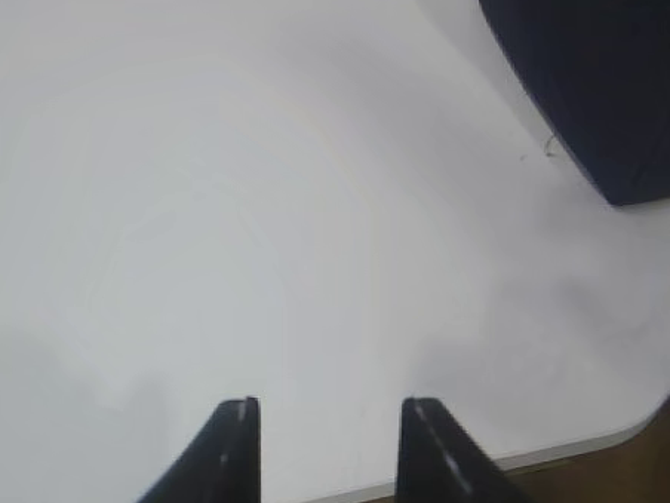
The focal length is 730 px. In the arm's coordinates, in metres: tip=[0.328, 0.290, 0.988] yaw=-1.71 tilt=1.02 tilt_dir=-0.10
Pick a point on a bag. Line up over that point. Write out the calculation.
Bag: at (626, 61)
Spot straight below the gripper: below the image
Error right in the image ≈ 0.138 m
Error up in the image ≈ 0.245 m
Image right, in the arm's axes = (cos(yaw), sin(yaw)) = (cos(-1.71), sin(-1.71)) = (-0.139, -0.990)
Image up, in the arm's axes = (-sin(yaw), cos(yaw)) = (0.990, -0.139)
Move = error right × image right + error up × image up = 0.138 × (-0.139, -0.990) + 0.245 × (0.990, -0.139) = (0.223, -0.171) m
Goal = tip + move = (0.328, 0.290) + (0.223, -0.171) = (0.551, 0.119) m
Length of the move = √(0.223² + (-0.171)²) = 0.281 m
Lined up before moving (within 0.02 m)? 0.281 ≥ 0.02, so no
